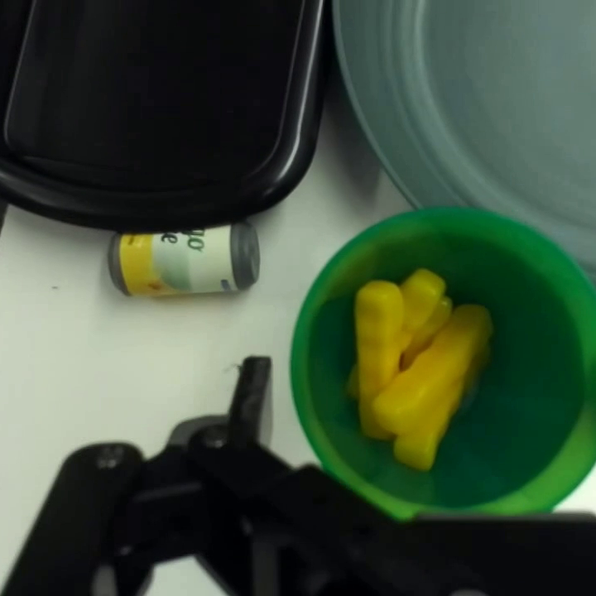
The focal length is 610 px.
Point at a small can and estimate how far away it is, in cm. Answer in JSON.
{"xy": [184, 261], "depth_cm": 22.5}
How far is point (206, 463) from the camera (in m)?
0.108
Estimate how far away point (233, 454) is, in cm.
11.1
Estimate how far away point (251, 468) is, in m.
0.104
